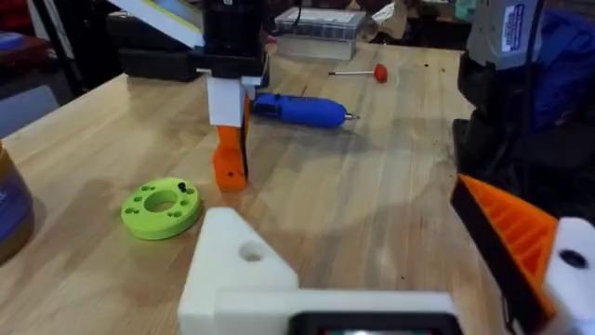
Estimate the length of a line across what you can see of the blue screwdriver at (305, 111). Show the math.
Real size ≈ 4.5 cm
Opposite edges: (305, 125), (307, 97)
Apparent size = sqrt((307 - 305)^2 + (125 - 97)^2) = 28 px
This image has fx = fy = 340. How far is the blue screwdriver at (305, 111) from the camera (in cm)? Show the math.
Depth = focal length * real size / apparent size = 340 * 4.5 / 28 = 54.6 cm
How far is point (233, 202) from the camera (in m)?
0.421
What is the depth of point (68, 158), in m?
0.500
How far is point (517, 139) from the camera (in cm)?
39.9
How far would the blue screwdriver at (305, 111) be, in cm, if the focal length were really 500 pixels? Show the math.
Depth = focal length * real size / apparent size = 500 * 4.5 / 28 = 80.4 cm
